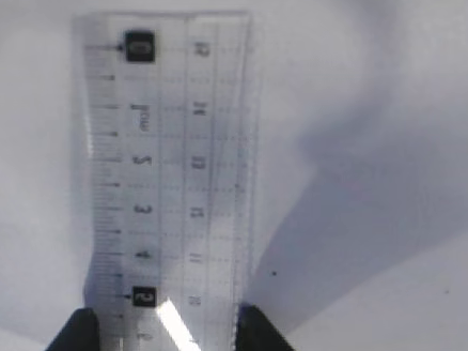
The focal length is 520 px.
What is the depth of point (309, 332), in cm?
12.0
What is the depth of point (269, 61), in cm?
9.0
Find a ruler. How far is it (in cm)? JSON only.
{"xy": [170, 89], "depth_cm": 9.3}
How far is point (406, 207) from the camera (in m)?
0.102
